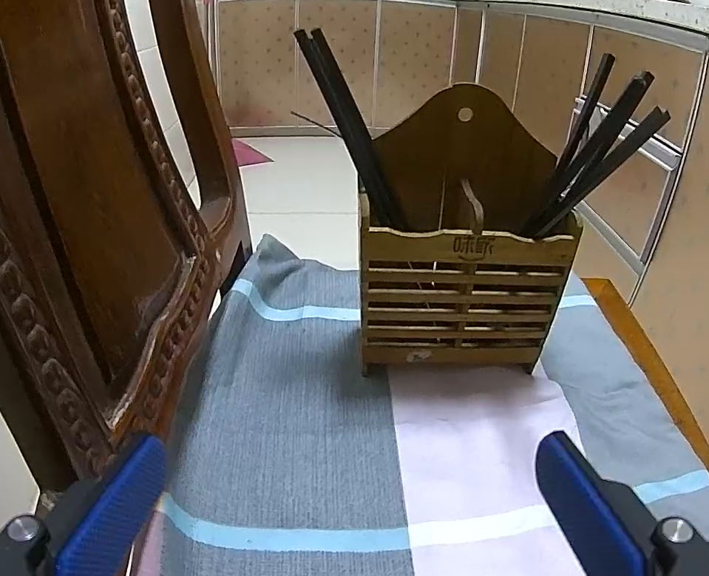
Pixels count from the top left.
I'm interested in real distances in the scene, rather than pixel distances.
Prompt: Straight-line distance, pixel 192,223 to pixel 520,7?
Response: roughly 57.1 inches

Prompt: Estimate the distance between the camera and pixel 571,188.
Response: roughly 10.3 inches

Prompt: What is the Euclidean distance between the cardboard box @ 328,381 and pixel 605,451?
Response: cardboard box not found

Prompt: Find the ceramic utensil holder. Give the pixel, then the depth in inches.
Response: ceramic utensil holder not visible

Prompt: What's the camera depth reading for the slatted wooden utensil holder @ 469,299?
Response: roughly 11.7 inches

